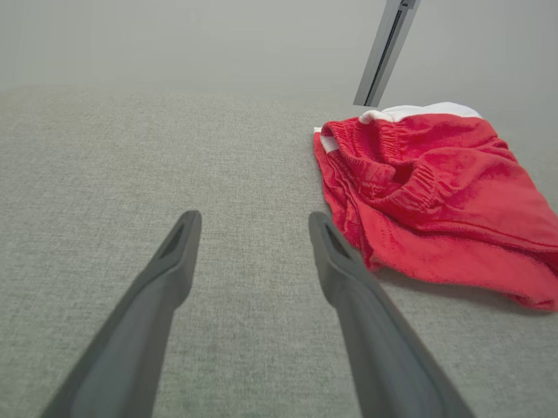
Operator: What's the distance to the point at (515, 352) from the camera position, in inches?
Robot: Approximately 6.1 in.
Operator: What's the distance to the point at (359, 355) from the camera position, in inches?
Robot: Approximately 2.6 in.
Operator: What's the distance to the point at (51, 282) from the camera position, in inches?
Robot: Approximately 5.5 in.
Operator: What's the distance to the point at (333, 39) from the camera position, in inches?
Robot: Approximately 23.6 in.
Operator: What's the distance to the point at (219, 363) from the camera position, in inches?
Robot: Approximately 5.1 in.
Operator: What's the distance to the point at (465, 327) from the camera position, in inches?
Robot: Approximately 6.3 in.
